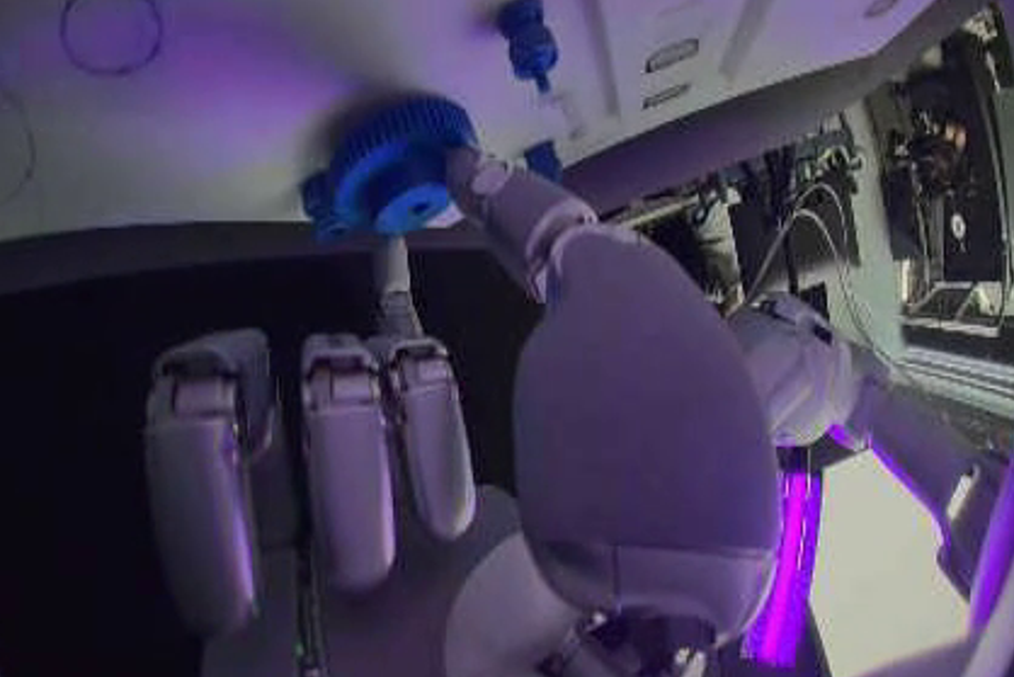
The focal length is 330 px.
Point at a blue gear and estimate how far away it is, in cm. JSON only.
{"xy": [386, 175], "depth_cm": 11.2}
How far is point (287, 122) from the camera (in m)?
0.088
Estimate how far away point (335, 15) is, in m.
0.061
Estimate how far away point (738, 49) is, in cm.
10.4
